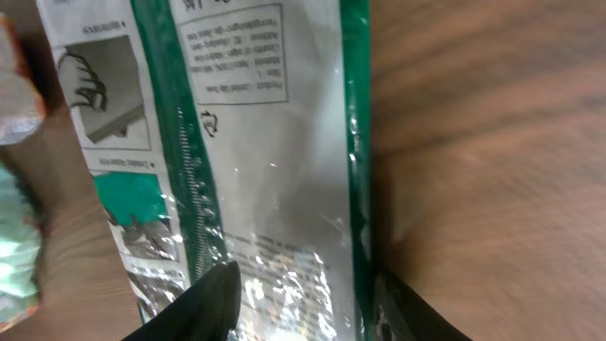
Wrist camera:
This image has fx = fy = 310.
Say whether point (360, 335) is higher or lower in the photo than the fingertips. Lower.
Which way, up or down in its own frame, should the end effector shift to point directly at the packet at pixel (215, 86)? Up.
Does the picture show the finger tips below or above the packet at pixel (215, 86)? Below.
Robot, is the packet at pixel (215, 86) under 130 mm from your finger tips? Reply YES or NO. YES.
